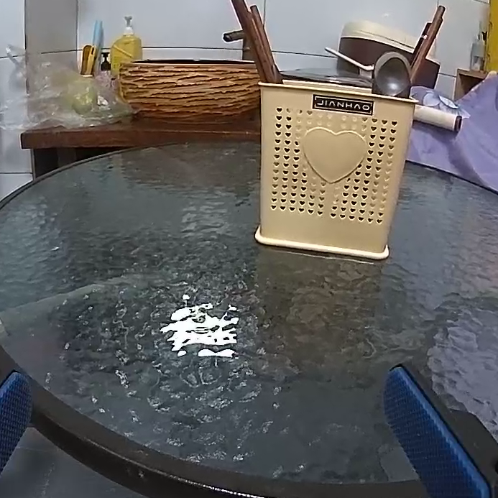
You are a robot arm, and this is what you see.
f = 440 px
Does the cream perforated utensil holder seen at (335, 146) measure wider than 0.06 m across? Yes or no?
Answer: yes
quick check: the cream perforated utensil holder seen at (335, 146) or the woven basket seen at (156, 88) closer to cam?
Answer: the cream perforated utensil holder
